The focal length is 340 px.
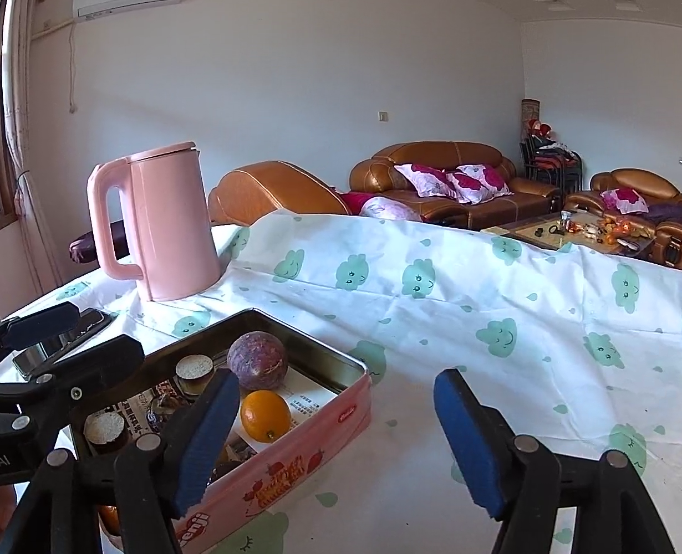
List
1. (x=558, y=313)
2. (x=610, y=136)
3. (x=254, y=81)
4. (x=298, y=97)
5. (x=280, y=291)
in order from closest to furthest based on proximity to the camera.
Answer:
(x=558, y=313), (x=280, y=291), (x=254, y=81), (x=298, y=97), (x=610, y=136)

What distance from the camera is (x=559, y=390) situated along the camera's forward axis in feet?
0.782

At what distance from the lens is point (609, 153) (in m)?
2.946

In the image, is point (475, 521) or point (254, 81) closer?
point (475, 521)

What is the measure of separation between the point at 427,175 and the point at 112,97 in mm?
2388

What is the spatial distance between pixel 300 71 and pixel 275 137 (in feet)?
1.939

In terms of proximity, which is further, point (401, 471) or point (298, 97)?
point (298, 97)

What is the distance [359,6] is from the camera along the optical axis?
2331 millimetres

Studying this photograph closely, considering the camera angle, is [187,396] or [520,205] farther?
[520,205]

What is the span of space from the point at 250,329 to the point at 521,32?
5.352m

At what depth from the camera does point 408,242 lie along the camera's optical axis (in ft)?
1.491

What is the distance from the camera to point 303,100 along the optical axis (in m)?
2.411

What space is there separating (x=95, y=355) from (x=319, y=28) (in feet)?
9.805

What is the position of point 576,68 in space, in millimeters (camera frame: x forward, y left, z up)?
(2916, -2977, 2647)

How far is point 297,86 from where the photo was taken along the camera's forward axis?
234.6 centimetres

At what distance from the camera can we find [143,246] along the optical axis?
41.5 centimetres

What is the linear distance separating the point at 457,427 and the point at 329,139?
2805mm

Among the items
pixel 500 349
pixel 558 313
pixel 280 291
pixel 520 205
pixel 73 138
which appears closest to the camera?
pixel 500 349

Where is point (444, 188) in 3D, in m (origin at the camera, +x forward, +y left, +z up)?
(2.447, -0.790, 0.678)

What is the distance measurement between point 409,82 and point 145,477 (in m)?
3.440

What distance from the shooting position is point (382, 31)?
2.517 meters

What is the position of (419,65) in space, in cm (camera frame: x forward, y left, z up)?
(282.4, -77.8, 209.2)

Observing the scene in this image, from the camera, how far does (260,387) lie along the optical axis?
0.837ft
